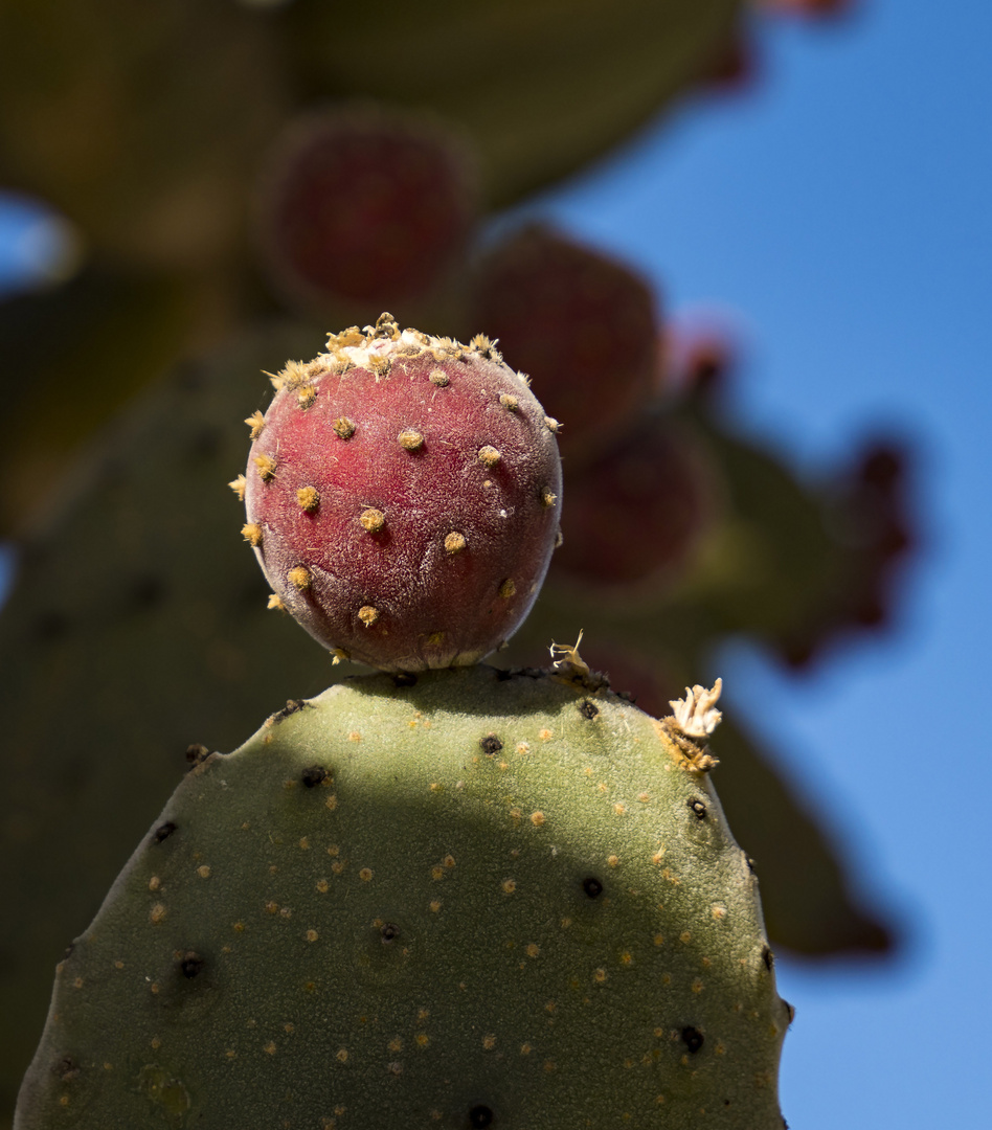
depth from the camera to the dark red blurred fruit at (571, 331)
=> Approximately 448 mm
